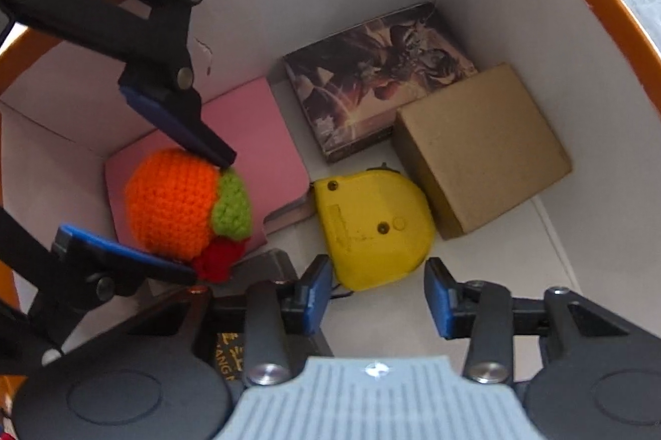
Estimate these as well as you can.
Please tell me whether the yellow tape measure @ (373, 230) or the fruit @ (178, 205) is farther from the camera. The yellow tape measure.
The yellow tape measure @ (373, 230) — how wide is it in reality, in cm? About 4.6 cm.
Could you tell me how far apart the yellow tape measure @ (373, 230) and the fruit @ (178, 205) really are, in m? About 0.078 m.
